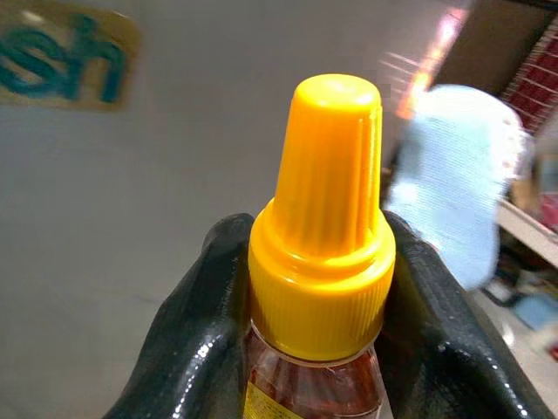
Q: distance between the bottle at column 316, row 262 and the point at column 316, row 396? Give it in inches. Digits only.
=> 1.4
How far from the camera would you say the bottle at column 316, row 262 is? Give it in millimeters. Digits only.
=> 60
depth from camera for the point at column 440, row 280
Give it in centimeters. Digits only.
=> 6.3
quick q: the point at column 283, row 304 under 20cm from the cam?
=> yes
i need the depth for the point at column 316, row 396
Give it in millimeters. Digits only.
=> 76
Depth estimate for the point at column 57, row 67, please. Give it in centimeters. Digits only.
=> 14.5
